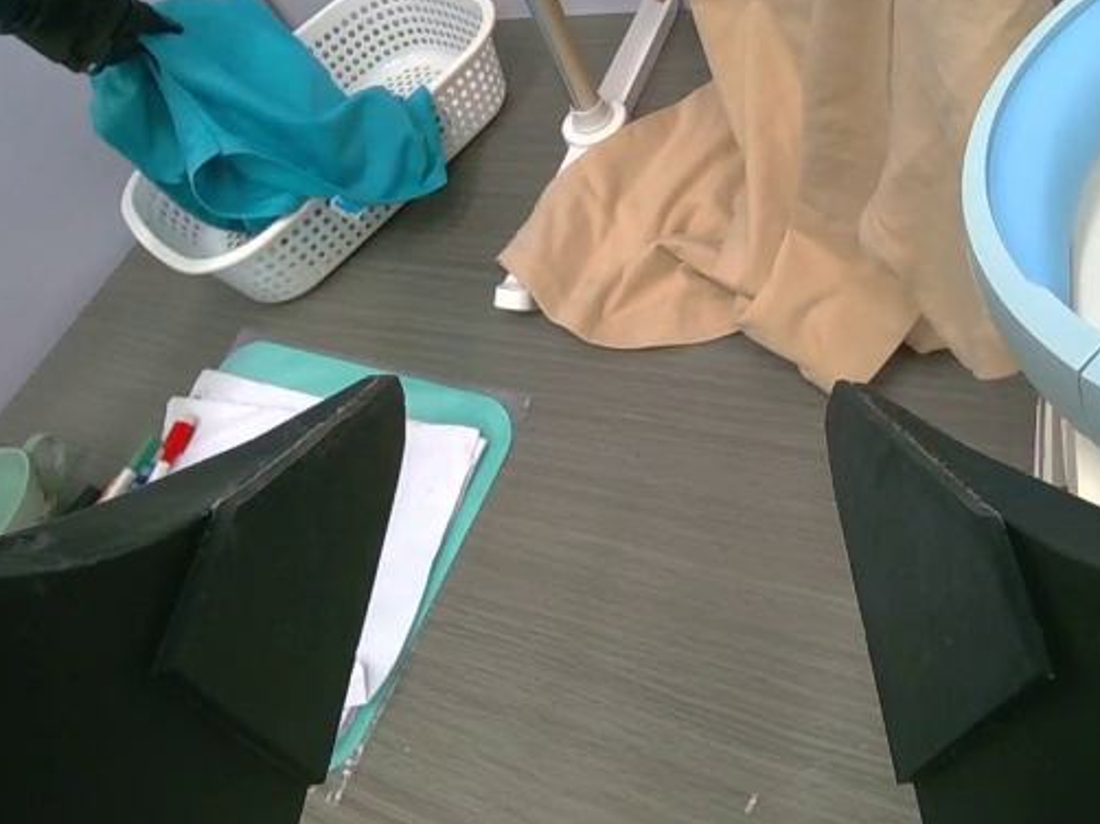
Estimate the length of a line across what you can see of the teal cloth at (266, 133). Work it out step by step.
Actual size ~ 15.6 cm
Endpoints: (217, 225), (311, 52)
Size in pixels = sqrt((311 - 217)**2 + (225 - 52)**2) = 197 px
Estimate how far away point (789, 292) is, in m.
0.502
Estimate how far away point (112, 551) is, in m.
0.073
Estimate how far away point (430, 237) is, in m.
0.725
